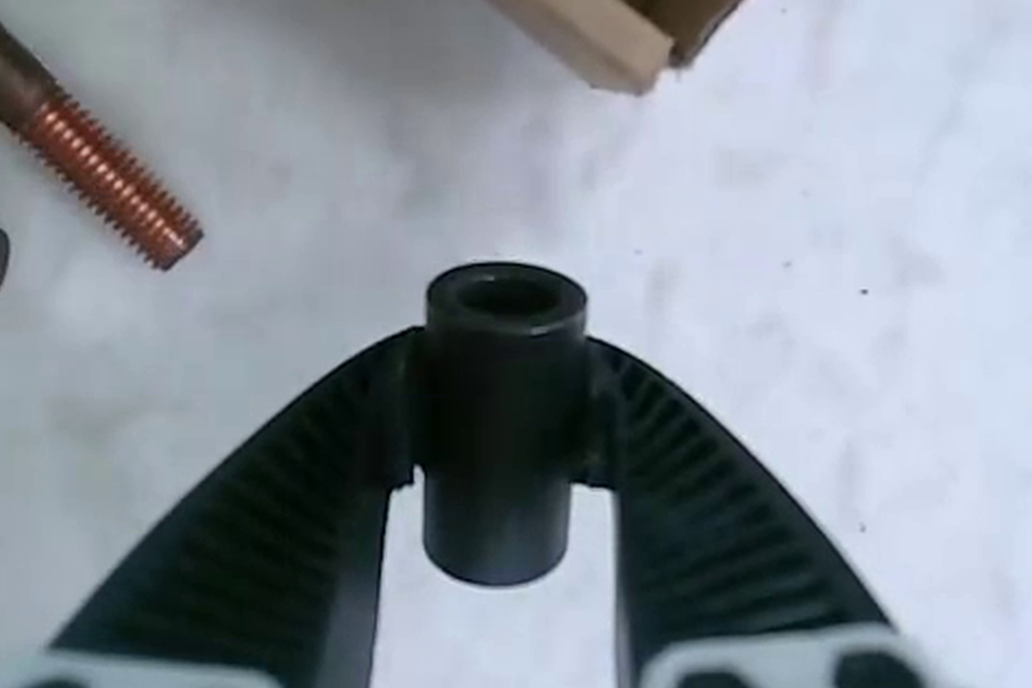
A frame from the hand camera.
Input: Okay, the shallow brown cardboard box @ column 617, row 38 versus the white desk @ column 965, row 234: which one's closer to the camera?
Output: The shallow brown cardboard box
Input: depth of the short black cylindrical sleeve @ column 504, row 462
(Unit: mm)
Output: ~113 mm
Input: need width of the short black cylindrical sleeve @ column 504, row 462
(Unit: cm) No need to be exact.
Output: ~2 cm
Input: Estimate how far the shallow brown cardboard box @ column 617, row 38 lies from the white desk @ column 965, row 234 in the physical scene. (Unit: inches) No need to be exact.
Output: ~3 in
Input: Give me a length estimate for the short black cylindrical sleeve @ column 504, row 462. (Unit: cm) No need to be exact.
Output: ~4 cm
